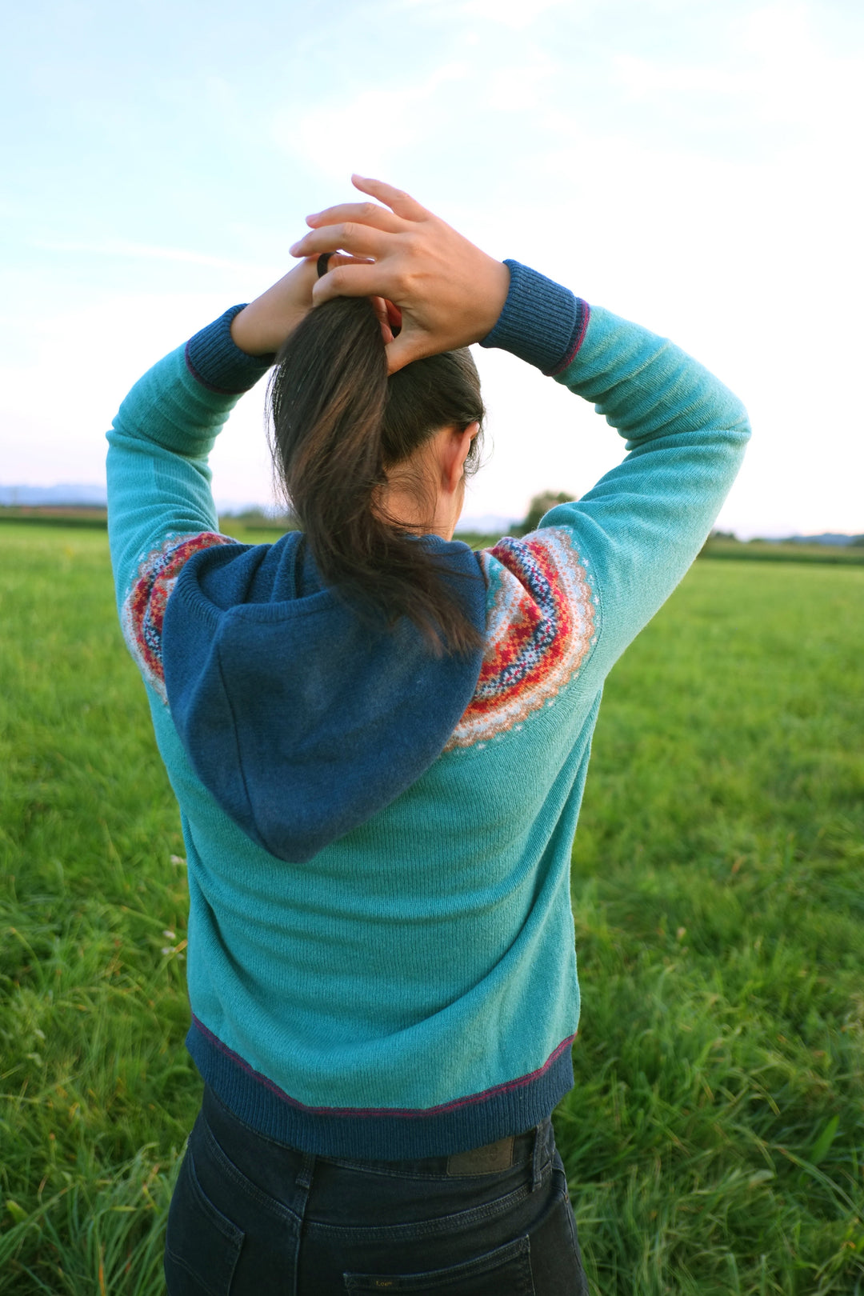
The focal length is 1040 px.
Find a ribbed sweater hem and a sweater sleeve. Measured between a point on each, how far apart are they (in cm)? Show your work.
Ribbed sweater hem: at (381, 1122), depth ≈ 106.0 cm
Sweater sleeve: at (653, 468), depth ≈ 106.7 cm
Gap across the image ≈ 72.5 cm
Depth gap = 106.7 - 106.0 = 0.7 cm
Distance = sqrt(gap across the image^2 + depth gap^2) = sqrt(72.5^2 + 0.7^2) = 72.5 cm
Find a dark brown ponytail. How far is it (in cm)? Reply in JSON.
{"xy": [360, 453], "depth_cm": 91.8}
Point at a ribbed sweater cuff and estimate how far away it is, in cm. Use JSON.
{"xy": [539, 320], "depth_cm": 103.1}
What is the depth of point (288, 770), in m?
0.91
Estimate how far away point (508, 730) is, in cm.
95.6
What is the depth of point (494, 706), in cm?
94.7
